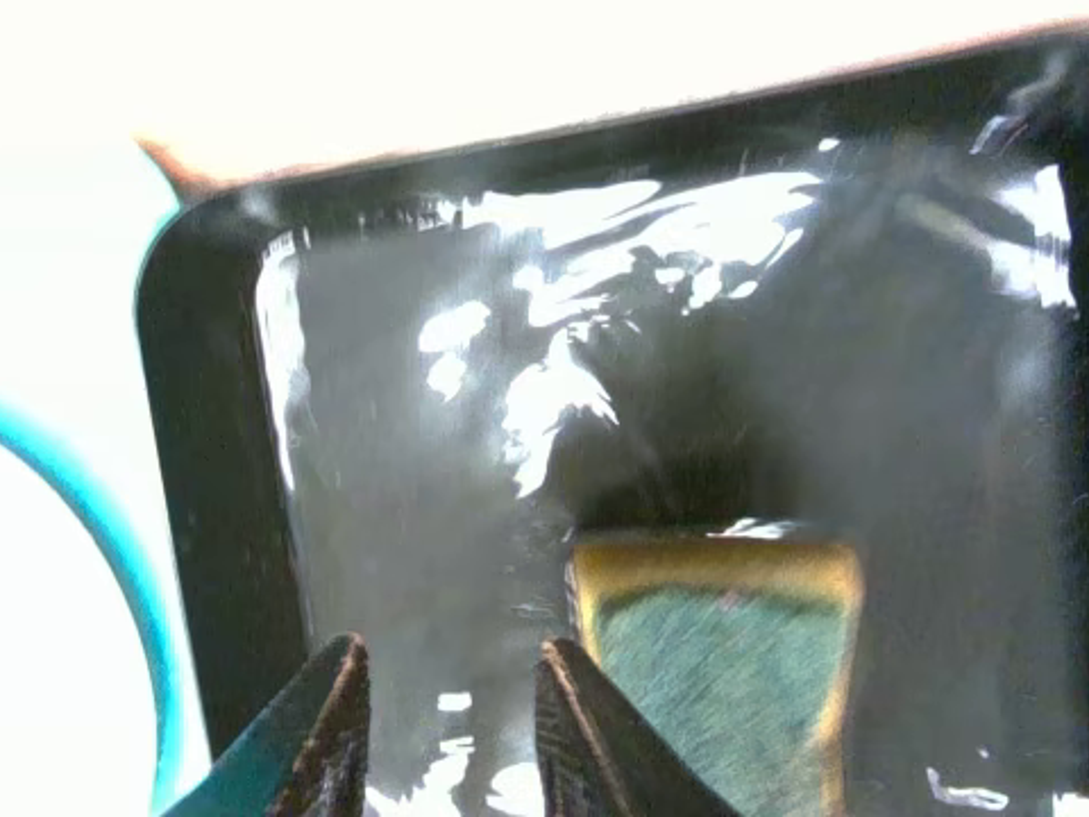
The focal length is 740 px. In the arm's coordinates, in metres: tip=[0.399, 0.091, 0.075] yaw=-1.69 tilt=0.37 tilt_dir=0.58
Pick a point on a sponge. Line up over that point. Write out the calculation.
Sponge: pixel (715, 616)
Going straight down, the gripper lands at: (534, 502)
Gap right in the picture ≈ 0.040 m
Gap up in the picture ≈ -0.015 m
Picture right, in the arm's axes = (cos(yaw), sin(yaw)) = (cos(-1.69), sin(-1.69)) = (-0.119, -0.993)
Picture up, in the arm's axes = (-sin(yaw), cos(yaw)) = (0.993, -0.119)
Move = gap right × picture right + gap up × picture up = 0.040 × (-0.119, -0.993) + (-0.015) × (0.993, -0.119) = (-0.020, -0.038) m
Goal = tip + move = (0.399, 0.091) + (-0.020, -0.038) = (0.379, 0.053) m
Distance to move = √((-0.020)² + (-0.038)²) = 0.043 m
Lined up to begin with (within 0.02 m)? 0.043 ≥ 0.02, so no
